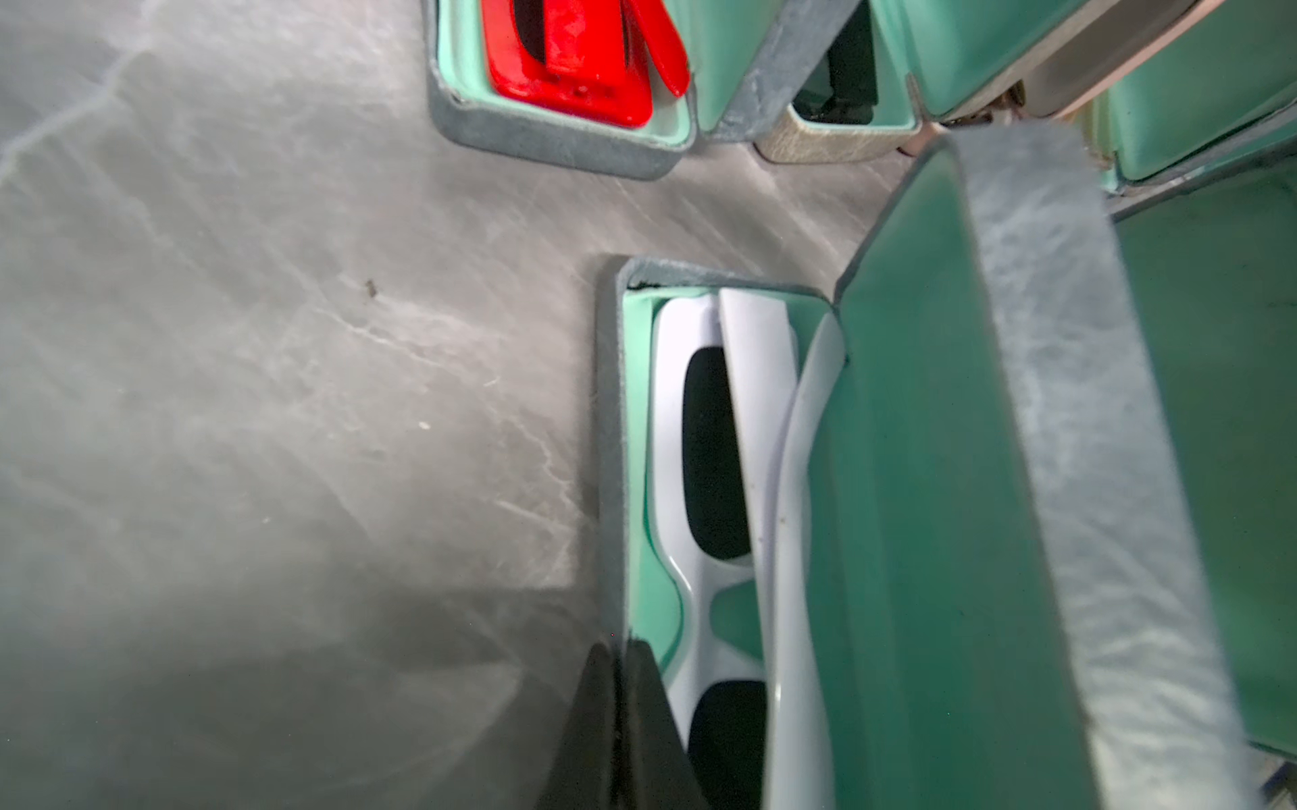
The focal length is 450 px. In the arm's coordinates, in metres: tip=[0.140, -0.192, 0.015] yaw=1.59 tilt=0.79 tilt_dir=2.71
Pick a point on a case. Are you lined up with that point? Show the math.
Case: pixel (754, 43)
Going straight down, the gripper lands at: (616, 647)
Gap right in the picture ≈ 0.009 m
Gap up in the picture ≈ 0.115 m
Picture right, in the arm's axes = (cos(yaw), sin(yaw)) = (cos(1.59), sin(1.59)) = (-0.019, 1.000)
Picture up, in the arm's axes = (-sin(yaw), cos(yaw)) = (-1.000, -0.019)
Move = gap right · picture right + gap up · picture up = 0.009 · (-0.019, 1.000) + 0.115 · (-1.000, -0.019) = (-0.115, 0.007) m
Goal = tip + move = (0.140, -0.192) + (-0.115, 0.007) = (0.025, -0.185) m
Length of the move = √((-0.115)² + 0.007²) = 0.115 m
Lined up (within 0.02 m)? 0.115 ≥ 0.02, so no
